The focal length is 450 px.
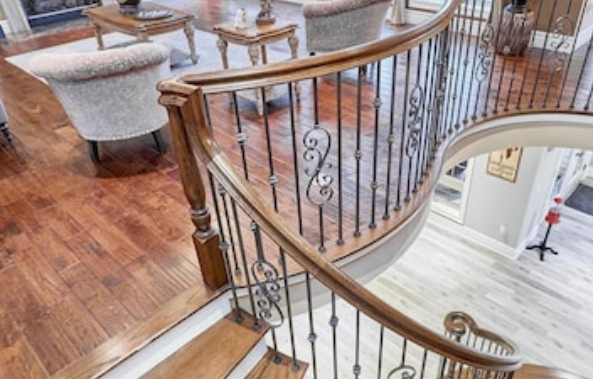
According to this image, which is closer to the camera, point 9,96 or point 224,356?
point 224,356

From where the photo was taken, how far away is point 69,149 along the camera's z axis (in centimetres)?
337

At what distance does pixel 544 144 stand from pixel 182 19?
11.3ft

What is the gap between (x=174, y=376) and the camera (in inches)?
70.2

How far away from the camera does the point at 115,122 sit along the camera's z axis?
2.85 metres

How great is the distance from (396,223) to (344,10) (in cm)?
186

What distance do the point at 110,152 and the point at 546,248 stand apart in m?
5.86

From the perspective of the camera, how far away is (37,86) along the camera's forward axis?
14.9ft

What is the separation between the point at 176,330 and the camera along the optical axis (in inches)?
73.8

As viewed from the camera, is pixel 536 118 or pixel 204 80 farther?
pixel 536 118

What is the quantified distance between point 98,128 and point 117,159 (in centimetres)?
38

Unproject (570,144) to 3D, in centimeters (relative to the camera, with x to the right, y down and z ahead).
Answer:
(229, -38, 358)

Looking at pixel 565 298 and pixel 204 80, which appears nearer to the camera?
pixel 204 80

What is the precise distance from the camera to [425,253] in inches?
247

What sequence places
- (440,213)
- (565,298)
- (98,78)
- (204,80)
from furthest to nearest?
(440,213)
(565,298)
(98,78)
(204,80)

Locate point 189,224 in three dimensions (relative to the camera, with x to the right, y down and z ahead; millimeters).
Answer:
(-567, 194, 2468)

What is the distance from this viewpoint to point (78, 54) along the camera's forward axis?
2590 millimetres

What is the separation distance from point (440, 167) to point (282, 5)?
16.3ft

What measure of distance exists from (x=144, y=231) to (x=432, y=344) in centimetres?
162

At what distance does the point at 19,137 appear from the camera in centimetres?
357

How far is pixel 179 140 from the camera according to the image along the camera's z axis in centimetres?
161

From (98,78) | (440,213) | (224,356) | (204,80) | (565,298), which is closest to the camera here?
(204,80)

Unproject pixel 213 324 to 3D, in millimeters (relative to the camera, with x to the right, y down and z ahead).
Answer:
(-359, 596, 1992)
